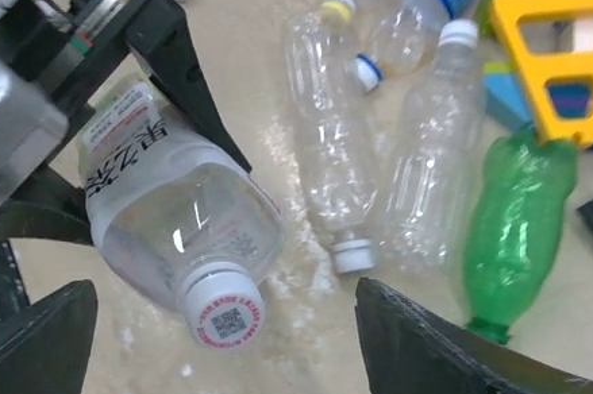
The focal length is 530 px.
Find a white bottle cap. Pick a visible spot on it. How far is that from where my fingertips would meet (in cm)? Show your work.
Where the fingertips would meet: pixel (223, 292), depth ≈ 14.9 cm
White bottle cap: pixel (354, 254), depth ≈ 40.4 cm
Ahead = object depth − fingertip depth = 40.4 − 14.9 = 25.5 cm
Right of the fingertips ≈ 9.7 cm
Down from the fingertips ≈ 0.2 cm
Straight-line distance = √(ahead² + right² + down²) = √(25.5² + 9.7² + 0.2²) = 27.3 cm
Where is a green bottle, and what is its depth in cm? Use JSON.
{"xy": [531, 178], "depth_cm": 36.3}
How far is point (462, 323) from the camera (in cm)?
40.0
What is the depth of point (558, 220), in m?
0.358
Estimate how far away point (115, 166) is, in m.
0.249
